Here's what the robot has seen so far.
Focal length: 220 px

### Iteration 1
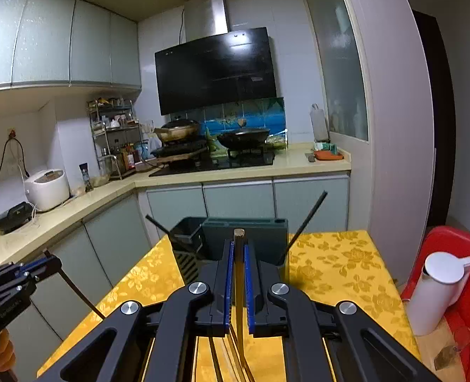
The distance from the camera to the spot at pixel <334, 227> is 41.3 inches.

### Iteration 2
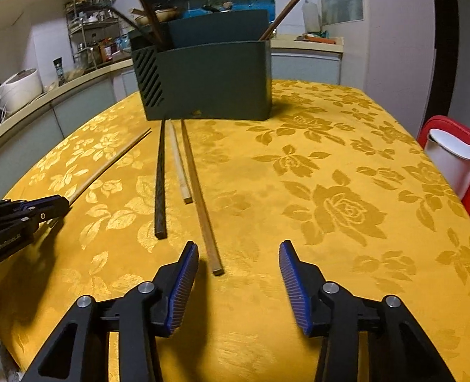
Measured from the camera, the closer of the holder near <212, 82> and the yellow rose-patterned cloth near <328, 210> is the yellow rose-patterned cloth.
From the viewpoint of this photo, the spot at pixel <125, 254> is 5.4 inches away.
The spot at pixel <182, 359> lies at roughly 3.3 inches from the camera.
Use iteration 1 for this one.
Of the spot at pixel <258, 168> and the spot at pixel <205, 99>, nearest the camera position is the spot at pixel <258, 168>.
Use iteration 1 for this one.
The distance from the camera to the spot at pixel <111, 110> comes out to 52.4 inches.

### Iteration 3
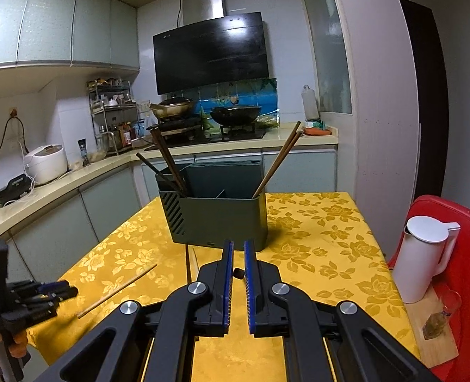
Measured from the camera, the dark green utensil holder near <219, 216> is 15.9 inches away.
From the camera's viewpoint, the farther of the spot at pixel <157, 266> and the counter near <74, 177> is the counter near <74, 177>.

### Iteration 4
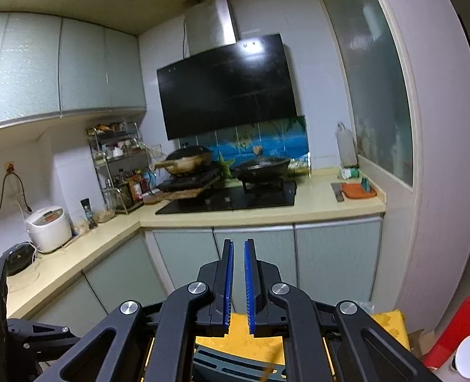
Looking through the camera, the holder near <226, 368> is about 8.7 inches away.
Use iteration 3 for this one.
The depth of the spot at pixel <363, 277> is 11.6 inches.
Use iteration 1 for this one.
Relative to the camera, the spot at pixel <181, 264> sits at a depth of 15.4 inches.
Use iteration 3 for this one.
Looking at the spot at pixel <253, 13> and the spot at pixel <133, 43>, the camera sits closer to the spot at pixel <253, 13>.
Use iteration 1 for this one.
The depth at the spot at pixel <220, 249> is 15.7 inches.
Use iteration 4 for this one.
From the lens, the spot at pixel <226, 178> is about 59.1 inches away.
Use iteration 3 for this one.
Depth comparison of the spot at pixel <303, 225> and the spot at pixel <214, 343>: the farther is the spot at pixel <303, 225>.
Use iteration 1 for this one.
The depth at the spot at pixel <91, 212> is 33.6 inches.
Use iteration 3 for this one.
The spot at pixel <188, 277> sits 14.0 inches from the camera.
